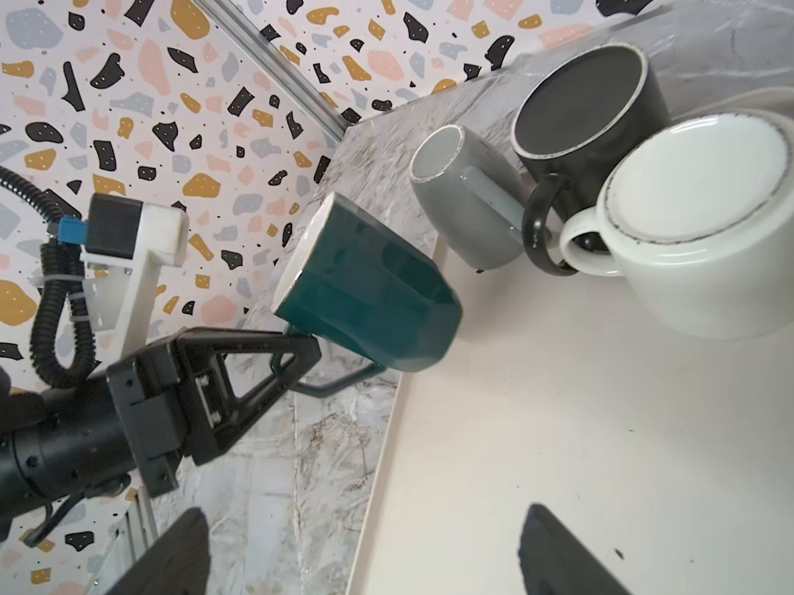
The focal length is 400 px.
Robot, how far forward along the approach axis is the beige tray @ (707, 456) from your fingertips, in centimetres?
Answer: about 8.7 cm
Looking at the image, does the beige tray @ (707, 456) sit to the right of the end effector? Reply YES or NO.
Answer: YES
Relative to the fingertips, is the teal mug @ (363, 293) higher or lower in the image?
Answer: higher
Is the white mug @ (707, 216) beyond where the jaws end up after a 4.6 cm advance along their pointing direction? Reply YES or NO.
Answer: YES
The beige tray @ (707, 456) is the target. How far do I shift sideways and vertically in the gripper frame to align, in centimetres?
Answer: right 17.1 cm and down 6.9 cm
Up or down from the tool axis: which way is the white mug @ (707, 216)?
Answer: up
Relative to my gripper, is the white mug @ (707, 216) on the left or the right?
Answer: right
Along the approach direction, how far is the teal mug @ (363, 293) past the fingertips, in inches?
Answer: about 6.2 in
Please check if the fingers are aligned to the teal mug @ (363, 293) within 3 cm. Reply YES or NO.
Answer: YES
